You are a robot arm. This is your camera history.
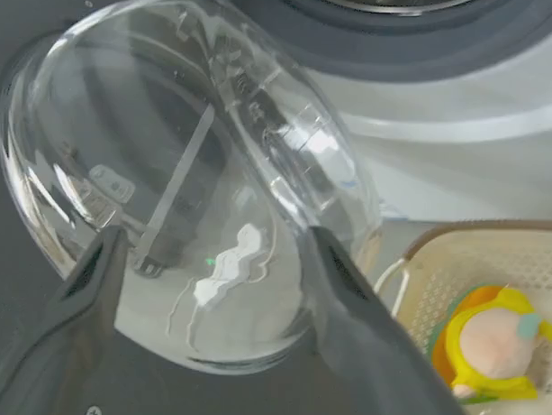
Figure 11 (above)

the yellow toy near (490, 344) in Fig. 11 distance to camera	55.1 cm
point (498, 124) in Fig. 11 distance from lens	43.4 cm
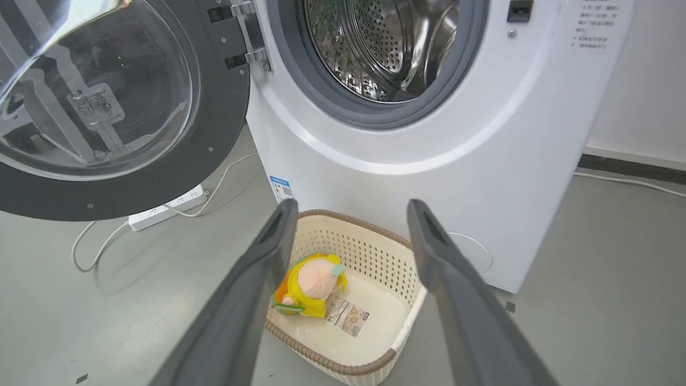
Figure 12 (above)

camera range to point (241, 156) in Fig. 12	115.3 cm
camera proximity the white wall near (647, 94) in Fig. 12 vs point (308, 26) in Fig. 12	point (308, 26) in Fig. 12
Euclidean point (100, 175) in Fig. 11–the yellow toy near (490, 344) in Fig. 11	49.3 cm
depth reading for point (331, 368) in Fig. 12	34.2 cm
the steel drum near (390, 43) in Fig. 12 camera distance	72.3 cm
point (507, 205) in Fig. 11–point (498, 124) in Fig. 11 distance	12.5 cm
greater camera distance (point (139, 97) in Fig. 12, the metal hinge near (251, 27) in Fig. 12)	the metal hinge near (251, 27) in Fig. 12
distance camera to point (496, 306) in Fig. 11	57.4 cm
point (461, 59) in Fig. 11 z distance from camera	41.0 cm
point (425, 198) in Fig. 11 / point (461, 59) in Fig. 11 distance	21.1 cm
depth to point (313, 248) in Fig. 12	61.3 cm
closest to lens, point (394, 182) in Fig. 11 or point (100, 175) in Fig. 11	point (100, 175) in Fig. 11
